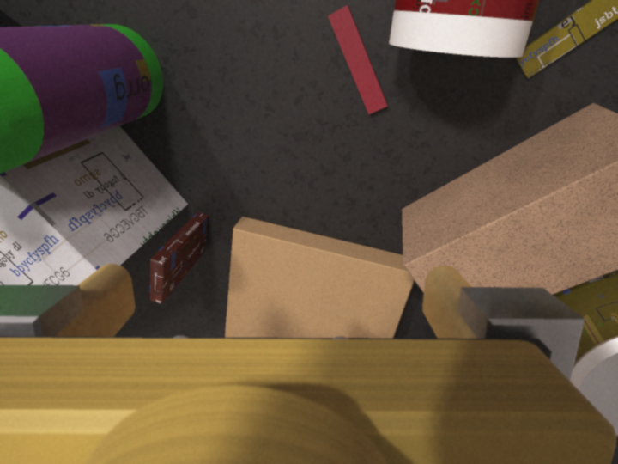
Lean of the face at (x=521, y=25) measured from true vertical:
43°
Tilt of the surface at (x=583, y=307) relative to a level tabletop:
90°
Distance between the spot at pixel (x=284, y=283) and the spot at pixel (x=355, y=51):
172 mm
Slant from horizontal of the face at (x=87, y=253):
89°
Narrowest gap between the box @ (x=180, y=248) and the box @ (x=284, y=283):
28 mm
